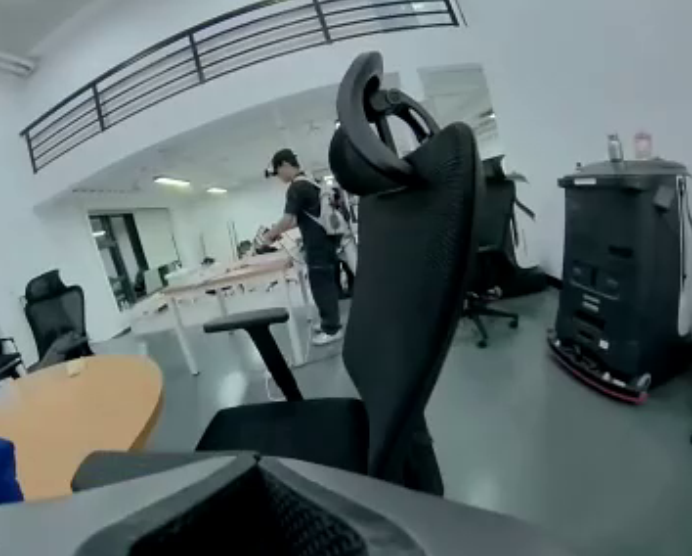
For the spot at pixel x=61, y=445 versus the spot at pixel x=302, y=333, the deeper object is the spot at pixel x=302, y=333.
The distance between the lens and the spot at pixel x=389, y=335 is 0.4 metres.
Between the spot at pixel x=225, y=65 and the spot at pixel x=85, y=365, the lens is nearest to the spot at pixel x=85, y=365.
